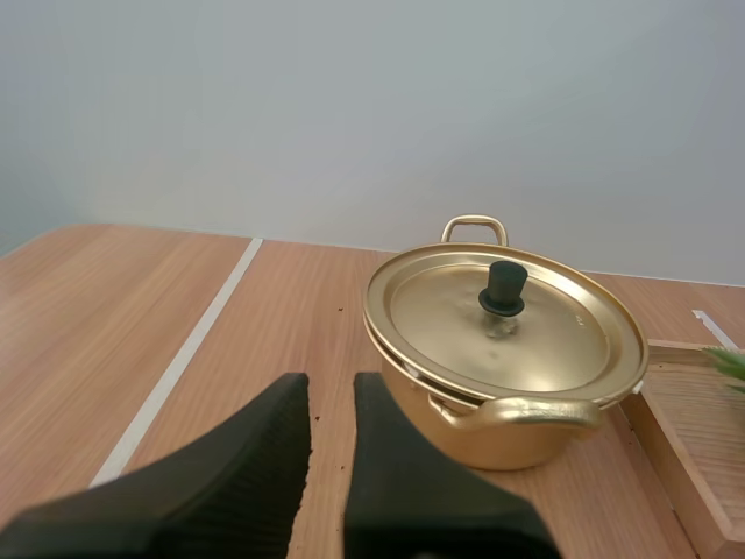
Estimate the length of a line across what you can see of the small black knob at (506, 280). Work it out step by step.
Physical size ≈ 3.3 cm
Edges: (498, 314), (511, 261)
Size in pixels = sqrt((511 - 498)^2 + (314 - 261)^2) = 55 px
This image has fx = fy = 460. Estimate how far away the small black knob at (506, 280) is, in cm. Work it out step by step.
Distance from the camera = focal length * physical size / size in pixels = 460 * 3.3 / 55 = 27.6 cm
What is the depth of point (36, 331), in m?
0.34
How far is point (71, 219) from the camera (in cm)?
50.1
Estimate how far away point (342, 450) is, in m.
0.27
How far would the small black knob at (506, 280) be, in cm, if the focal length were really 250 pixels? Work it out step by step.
Distance from the camera = focal length * physical size / size in pixels = 250 * 3.3 / 55 = 15.0 cm
